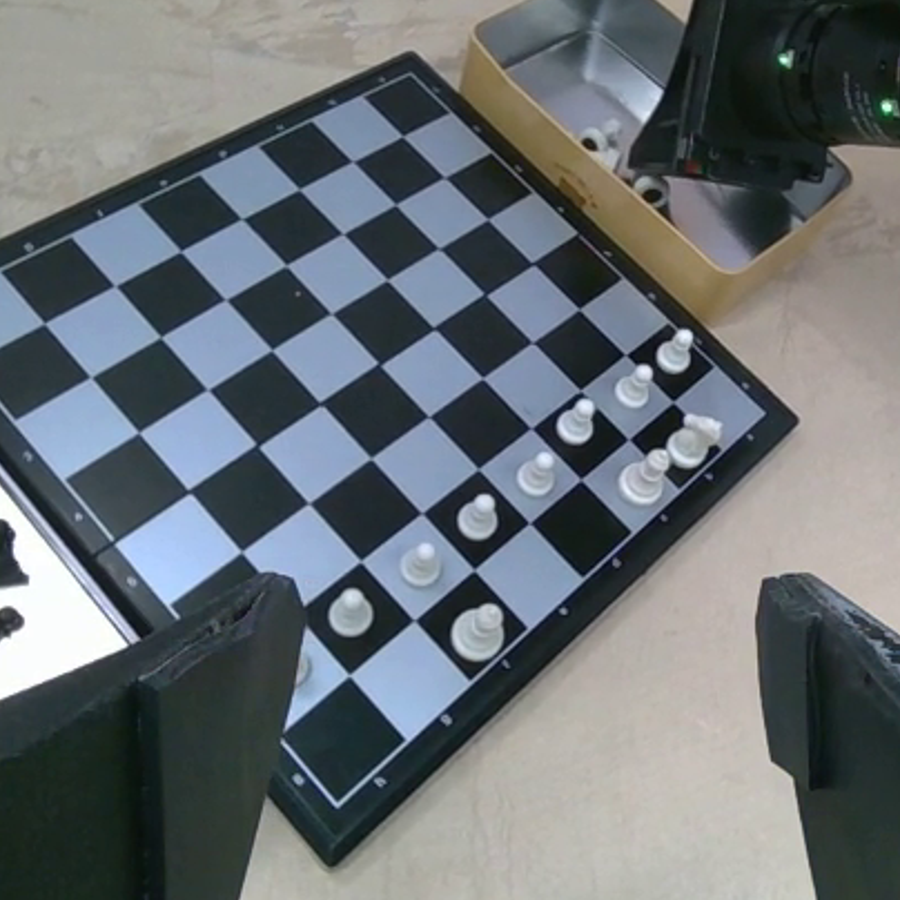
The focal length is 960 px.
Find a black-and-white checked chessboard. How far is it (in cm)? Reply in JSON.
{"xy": [266, 357], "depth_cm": 40.1}
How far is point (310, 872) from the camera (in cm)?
33.4
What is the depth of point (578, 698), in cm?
38.8
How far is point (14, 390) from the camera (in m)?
0.368
